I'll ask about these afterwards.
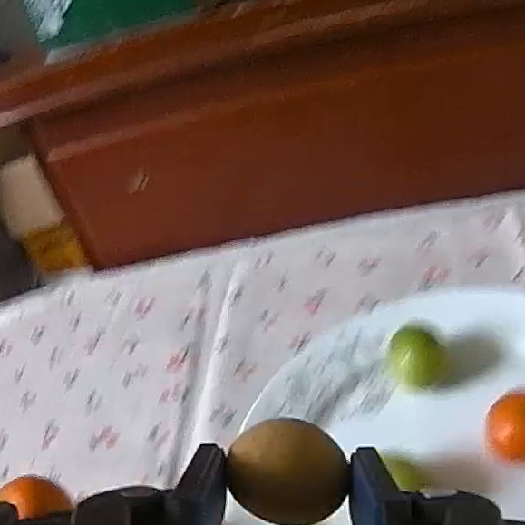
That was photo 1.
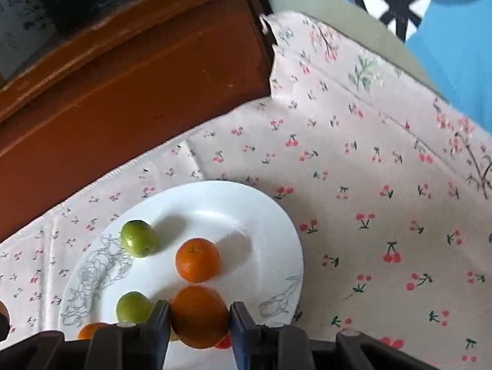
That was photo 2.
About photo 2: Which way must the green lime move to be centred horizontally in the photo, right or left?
Right
